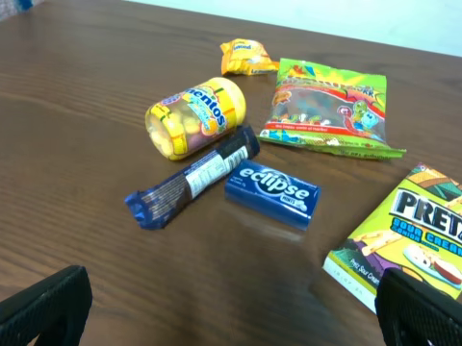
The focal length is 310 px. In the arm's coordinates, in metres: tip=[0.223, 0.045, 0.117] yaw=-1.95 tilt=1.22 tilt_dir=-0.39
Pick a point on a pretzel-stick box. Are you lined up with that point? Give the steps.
Pretzel-stick box: pixel (428, 231)
Going straight down, the gripper lands: below the image
Error right in the image ≈ 0.153 m
Error up in the image ≈ 0.089 m
Image right, in the arm's axes = (cos(yaw), sin(yaw)) = (cos(-1.95), sin(-1.95)) = (-0.370, -0.929)
Image up, in the arm's axes = (-sin(yaw), cos(yaw)) = (0.929, -0.370)
Move = error right * image right + error up * image up = 0.153 * (-0.370, -0.929) + 0.089 * (0.929, -0.370) = (0.026, -0.175) m
Goal = tip + move = (0.223, 0.045) + (0.026, -0.175) = (0.249, -0.130) m
Length of the move = sqrt(0.026^2 + (-0.175)^2) = 0.177 m
Lined up (within 0.02 m)? 0.177 >= 0.02, so no
